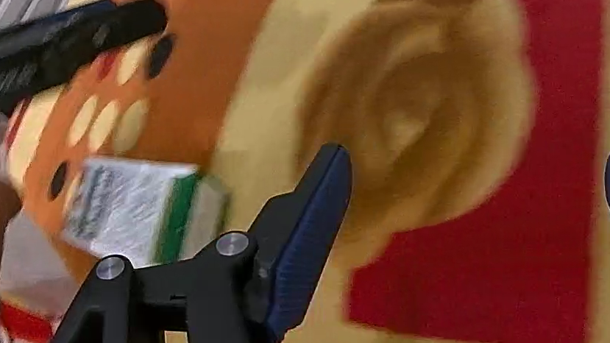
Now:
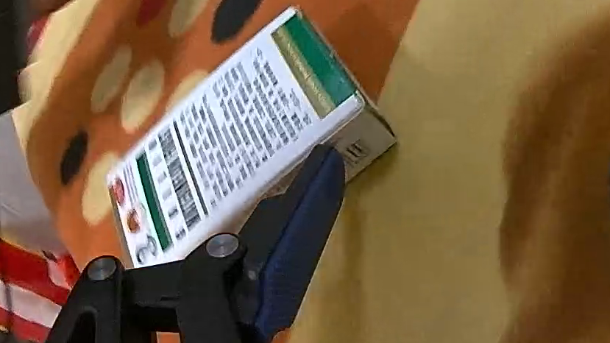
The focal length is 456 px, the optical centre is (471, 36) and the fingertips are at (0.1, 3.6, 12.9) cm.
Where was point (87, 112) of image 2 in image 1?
[66, 148]
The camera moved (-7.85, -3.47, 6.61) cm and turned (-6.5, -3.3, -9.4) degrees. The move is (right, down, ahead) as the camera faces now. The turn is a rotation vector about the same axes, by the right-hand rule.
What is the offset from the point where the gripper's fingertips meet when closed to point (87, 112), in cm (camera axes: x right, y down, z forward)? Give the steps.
Match in image 1: (66, 148)
Lens distortion: large, but it has little effect on this depth
With the camera's turn undone = (66, 148) rotated by (6.5, 3.3, 9.4) degrees = (108, 30)
Disparity in y = 30 - 112 = -82 px
Pixels from centre = 30 - 36 = -6 px
Depth = (focal length · move down - pixels from centre · move ahead) / disparity = (456 · (-3.47) - (-6) · 6.61) / (-82) = (-1582.32 - (-39.66)) / (-82) = -1542.66 / (-82) = 18.8 cm
Right of the camera ≈ -22.0 cm
Down from the camera ≈ 4.3 cm
From the fingertips = (right, down, depth) - fingertips = (-22.0, 4.3, 18.8) - (0.1, 3.6, 12.9) = (-22.1, 0.7, 5.9) cm
If I closed now, would that point be between the fingertips? no
